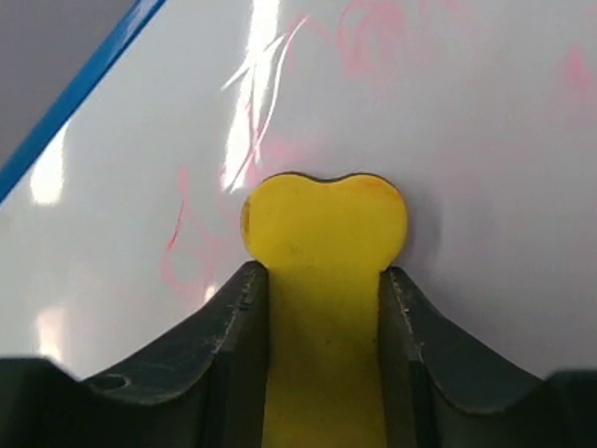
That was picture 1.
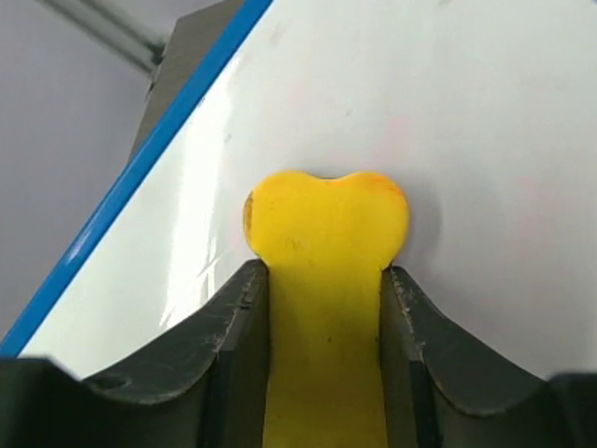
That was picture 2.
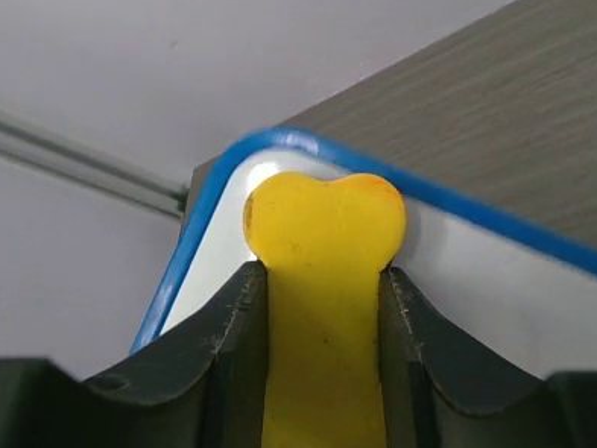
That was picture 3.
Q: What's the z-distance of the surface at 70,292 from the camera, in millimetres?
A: ~546 millimetres.
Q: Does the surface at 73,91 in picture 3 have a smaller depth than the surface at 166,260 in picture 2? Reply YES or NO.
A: NO.
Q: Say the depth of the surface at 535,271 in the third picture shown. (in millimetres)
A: ~137 millimetres.
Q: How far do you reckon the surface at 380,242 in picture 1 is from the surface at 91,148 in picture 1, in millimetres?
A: ~79 millimetres.
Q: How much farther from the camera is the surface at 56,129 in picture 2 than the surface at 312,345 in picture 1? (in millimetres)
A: 411 millimetres.
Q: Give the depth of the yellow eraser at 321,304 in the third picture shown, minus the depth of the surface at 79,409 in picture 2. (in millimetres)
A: 91 millimetres.
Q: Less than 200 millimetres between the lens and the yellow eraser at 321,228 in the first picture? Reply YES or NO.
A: YES.
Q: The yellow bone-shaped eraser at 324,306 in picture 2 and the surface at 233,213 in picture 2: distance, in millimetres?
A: ~36 millimetres.
